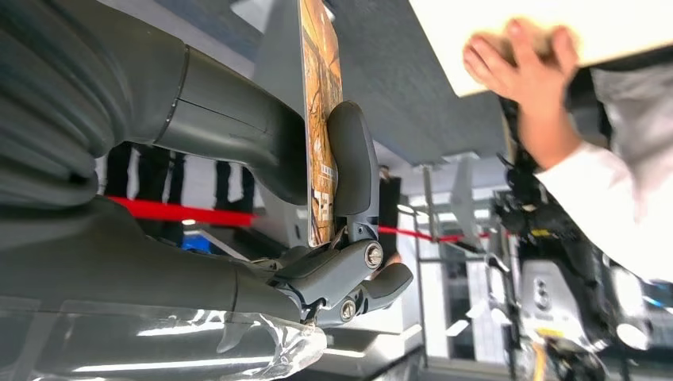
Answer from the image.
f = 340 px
A string stretched from point (594, 255) to point (515, 263) would measure 0.31 metres.
The distance between the lens and point (515, 263) is 1.62 metres.
The z-distance from the camera to point (594, 255) is 1.42 metres.
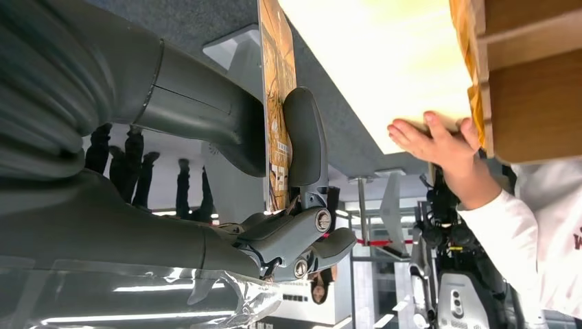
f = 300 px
A string stretched from point (438, 216) to point (450, 221) would measure 0.07 metres.
The distance between the lens and point (438, 216) is 1.70 metres.
The z-distance from the camera to point (450, 221) is 1.65 metres.
